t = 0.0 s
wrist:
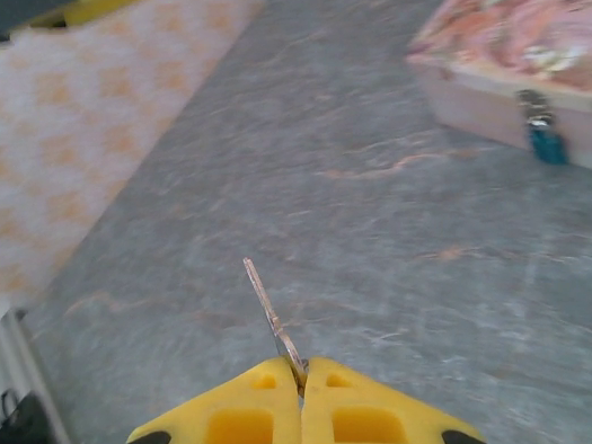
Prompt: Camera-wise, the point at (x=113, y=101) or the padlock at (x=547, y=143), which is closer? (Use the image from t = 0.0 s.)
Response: The padlock at (x=547, y=143).

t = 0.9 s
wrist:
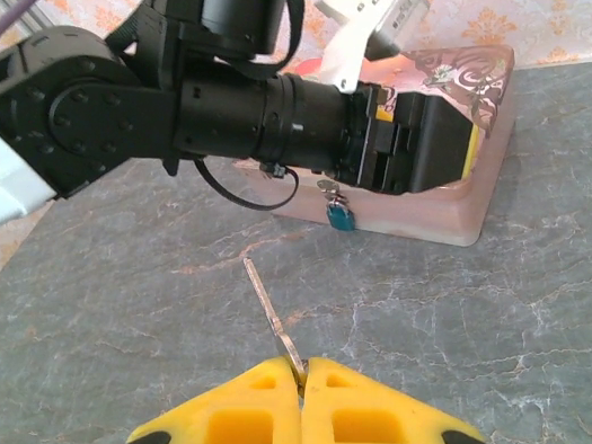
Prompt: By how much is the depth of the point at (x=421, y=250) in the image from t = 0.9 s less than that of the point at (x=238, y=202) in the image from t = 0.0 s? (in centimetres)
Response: 12.8 cm.

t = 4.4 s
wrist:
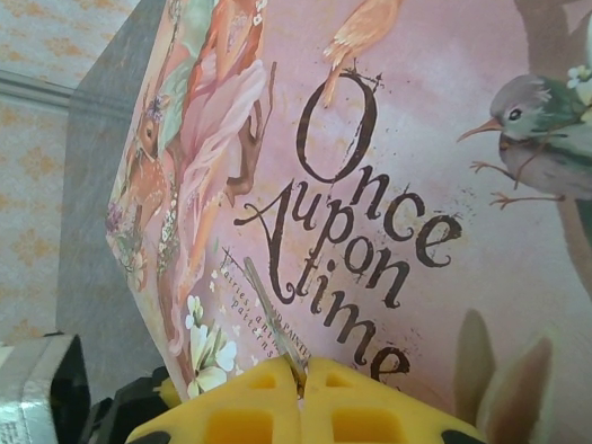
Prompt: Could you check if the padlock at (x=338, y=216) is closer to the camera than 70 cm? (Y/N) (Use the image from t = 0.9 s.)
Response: Y.

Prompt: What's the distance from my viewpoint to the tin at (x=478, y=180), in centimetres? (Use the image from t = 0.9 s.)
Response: 36.3 cm.

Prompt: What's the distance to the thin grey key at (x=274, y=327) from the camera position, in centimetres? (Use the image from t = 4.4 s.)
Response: 11.9 cm.

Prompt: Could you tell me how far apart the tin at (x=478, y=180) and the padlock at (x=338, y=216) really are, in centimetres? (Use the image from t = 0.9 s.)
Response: 13.1 cm.

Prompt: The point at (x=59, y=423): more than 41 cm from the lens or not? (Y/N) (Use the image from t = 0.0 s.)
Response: Y.

